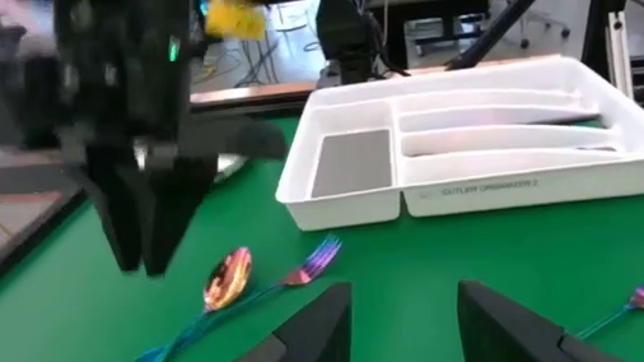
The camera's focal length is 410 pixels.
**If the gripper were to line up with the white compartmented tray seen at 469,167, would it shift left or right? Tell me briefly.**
Right, as far as I can tell.

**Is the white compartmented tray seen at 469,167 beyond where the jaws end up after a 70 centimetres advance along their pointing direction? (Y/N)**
N

